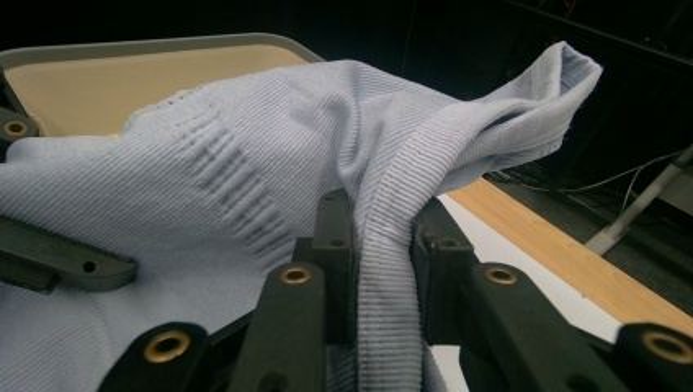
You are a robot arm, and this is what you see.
the bin located at (164, 49) camera range ... 34 cm
the point at (308, 80) or the point at (397, 211) farther away ... The point at (308, 80)
the garment located at (393, 245) depth value ... 8 cm
depth to the point at (504, 146) ... 10 cm
the point at (344, 167) distance to camera ... 10 cm
sensor-to-point at (303, 108) distance ... 10 cm
distance camera to the point at (244, 187) ... 9 cm
the point at (417, 293) camera distance ... 8 cm
